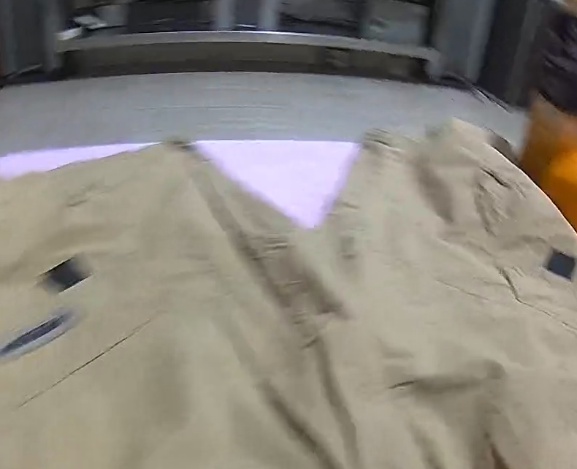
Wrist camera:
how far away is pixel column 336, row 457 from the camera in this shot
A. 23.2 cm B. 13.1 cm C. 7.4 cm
A
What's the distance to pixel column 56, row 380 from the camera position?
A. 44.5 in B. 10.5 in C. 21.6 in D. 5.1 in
B
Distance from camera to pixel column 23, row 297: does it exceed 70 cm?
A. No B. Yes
A
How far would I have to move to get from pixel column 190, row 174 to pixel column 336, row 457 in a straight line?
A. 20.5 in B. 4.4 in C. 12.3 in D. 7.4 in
C
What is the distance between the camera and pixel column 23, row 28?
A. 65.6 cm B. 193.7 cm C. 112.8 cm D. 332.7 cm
B
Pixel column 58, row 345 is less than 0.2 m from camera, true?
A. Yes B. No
B
